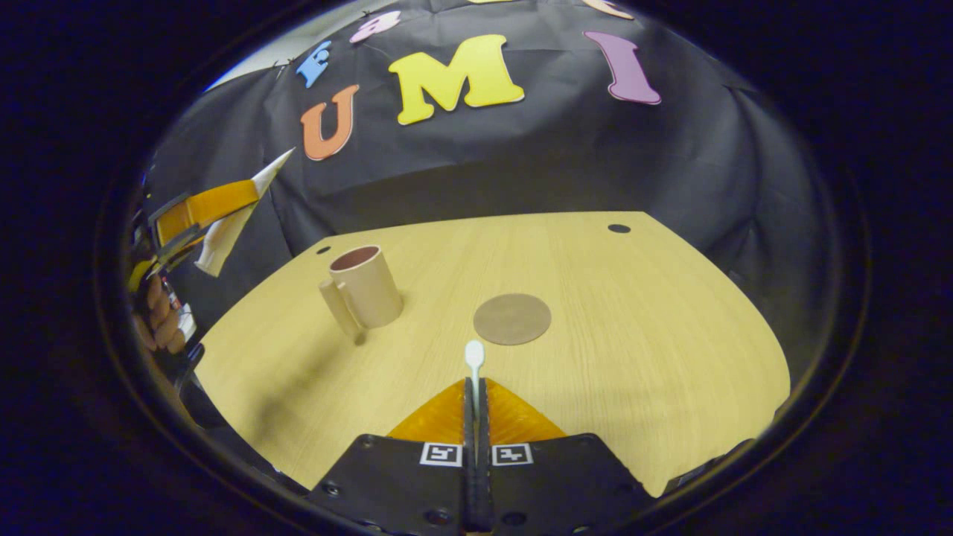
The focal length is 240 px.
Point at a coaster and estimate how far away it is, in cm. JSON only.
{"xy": [512, 318], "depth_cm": 28.0}
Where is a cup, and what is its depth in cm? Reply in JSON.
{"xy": [366, 287], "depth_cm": 27.0}
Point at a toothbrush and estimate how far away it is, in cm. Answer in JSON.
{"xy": [474, 365], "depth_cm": 14.2}
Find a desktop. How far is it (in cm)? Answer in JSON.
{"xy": [633, 335], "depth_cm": 21.5}
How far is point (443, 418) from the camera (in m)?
0.098
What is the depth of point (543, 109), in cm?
42.7
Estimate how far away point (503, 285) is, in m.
0.348
